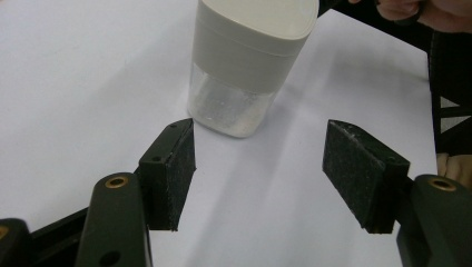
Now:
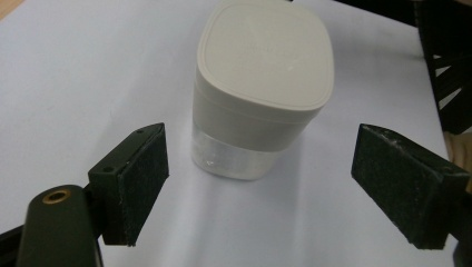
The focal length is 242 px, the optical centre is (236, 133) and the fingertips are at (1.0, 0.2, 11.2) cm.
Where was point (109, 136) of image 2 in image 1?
[119, 79]
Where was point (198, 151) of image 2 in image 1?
[194, 99]
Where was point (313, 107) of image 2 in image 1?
[298, 37]
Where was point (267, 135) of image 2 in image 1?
[256, 68]
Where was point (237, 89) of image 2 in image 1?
[232, 13]
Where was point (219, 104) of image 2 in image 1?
[216, 29]
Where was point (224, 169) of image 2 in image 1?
[217, 121]
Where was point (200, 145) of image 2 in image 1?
[196, 90]
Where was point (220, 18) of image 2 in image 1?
out of view
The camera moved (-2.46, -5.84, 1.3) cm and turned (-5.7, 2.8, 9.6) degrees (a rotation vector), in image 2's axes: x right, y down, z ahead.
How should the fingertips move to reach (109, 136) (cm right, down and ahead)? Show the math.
In image 1: (119, 79)
Lens distortion: small
With the camera's turn undone = (119, 79) rotated by (5.7, -2.8, -9.6) degrees = (91, 74)
Parallax in y = 74 - 136 = -62 px
Pixels from centre = 74 - 133 = -59 px
Depth = (focal length * move down - pixels from centre * move ahead) / parallax = (242 * (-5.84) - (-59) * 1.3) / (-62) = (-1413.28 - (-76.7)) / (-62) = -1336.58 / (-62) = 21.6 cm
Right of the camera = (x - centre x) * depth / focal length = (109 - 236) * 21.6 / 242 = -11.3 cm
Down from the camera = (y - centre y) * depth / focal length = (136 - 133) * 21.6 / 242 = 0.3 cm
From the fingertips = (right, down, depth) - fingertips = (-11.3, 0.3, 21.6) - (1.0, 0.2, 11.2) = (-12.3, 0.1, 10.4) cm
Between the fingers? no
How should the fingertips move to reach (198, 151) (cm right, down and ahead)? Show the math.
In image 1: (194, 99)
Lens distortion: small
With the camera's turn undone = (194, 99) rotated by (5.7, -2.8, -9.6) degrees = (174, 82)
Parallax in y = 82 - 151 = -69 px
Pixels from centre = 82 - 133 = -51 px
Depth = (focal length * move down - pixels from centre * move ahead) / parallax = (242 * (-5.84) - (-51) * 1.3) / (-69) = (-1413.28 - (-66.3)) / (-69) = -1346.98 / (-69) = 19.5 cm
Right of the camera = (x - centre x) * depth / focal length = (198 - 236) * 19.5 / 242 = -3.1 cm
Down from the camera = (y - centre y) * depth / focal length = (151 - 133) * 19.5 / 242 = 1.5 cm
From the fingertips = (right, down, depth) - fingertips = (-3.1, 1.5, 19.5) - (1.0, 0.2, 11.2) = (-4.1, 1.3, 8.3) cm
Between the fingers? no
